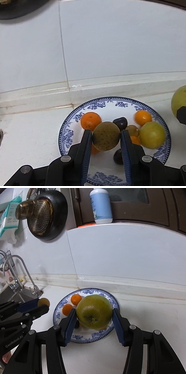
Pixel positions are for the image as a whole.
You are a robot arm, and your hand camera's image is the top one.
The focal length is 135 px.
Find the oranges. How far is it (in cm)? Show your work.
Location: (90, 120)
Edge pixels: (82, 128), (96, 113)
Span in the image = √((96 - 82)² + (128 - 113)²) = 21 px
Real span ≈ 3.9 cm
Distance from the camera = focal length × real span / span in the image = 135 × 3.9 / 21 = 25.1 cm
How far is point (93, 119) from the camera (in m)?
0.25
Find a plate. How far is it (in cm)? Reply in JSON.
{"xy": [72, 126], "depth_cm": 26.6}
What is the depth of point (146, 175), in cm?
6.6
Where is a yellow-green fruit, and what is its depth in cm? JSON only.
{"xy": [152, 135], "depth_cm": 20.8}
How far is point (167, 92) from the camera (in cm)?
37.4
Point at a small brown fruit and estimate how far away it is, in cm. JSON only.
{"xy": [106, 136], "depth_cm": 11.1}
